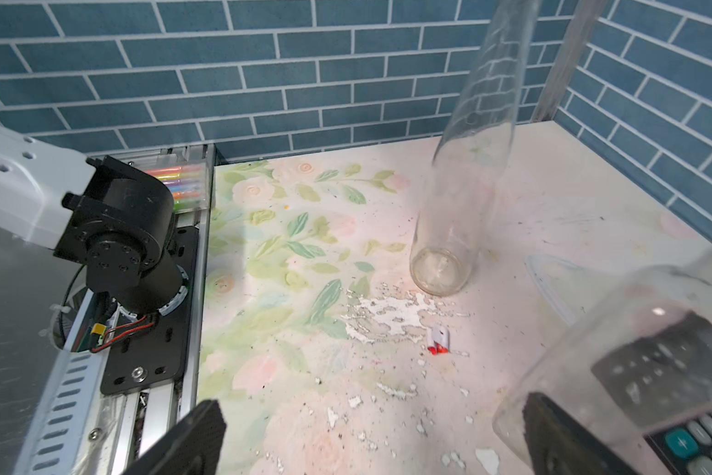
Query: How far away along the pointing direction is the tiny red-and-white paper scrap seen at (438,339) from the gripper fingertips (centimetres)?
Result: 18.9 centimetres ahead.
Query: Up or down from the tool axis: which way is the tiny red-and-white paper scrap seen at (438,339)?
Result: You'd move down.
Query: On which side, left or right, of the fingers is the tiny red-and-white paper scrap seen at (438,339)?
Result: Pretty sure it's right.
